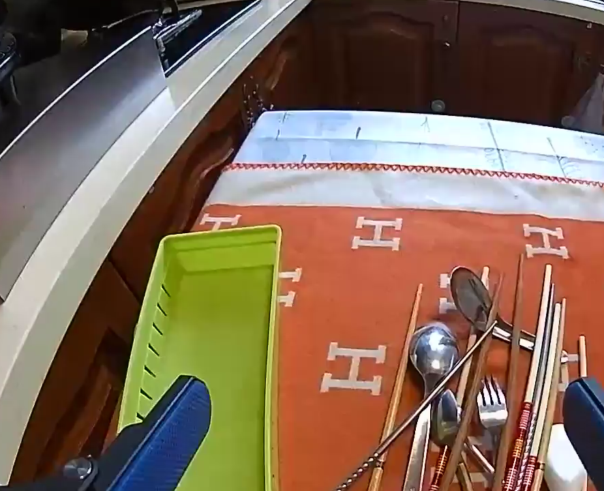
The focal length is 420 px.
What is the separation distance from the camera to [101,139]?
41.0 cm

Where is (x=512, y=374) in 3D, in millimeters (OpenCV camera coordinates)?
(159, 100, 282)

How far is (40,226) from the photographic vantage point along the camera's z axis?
1.105 ft

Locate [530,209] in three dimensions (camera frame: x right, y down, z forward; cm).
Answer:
(24.6, -4.1, 40.9)

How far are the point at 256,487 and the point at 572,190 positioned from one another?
0.456 m

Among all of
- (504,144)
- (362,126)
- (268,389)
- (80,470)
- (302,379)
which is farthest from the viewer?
(362,126)

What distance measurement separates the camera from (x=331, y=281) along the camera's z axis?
15.06 inches

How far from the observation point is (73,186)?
14.87 inches

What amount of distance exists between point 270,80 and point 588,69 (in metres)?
0.777

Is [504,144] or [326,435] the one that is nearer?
[326,435]

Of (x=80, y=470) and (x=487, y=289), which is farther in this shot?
(x=487, y=289)

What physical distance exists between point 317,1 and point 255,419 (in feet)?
3.065

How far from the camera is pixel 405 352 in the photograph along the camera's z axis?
0.319m

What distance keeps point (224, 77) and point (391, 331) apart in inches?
16.29

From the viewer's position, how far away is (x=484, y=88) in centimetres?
94.5

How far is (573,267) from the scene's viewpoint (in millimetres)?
349

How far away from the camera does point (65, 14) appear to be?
0.561 m
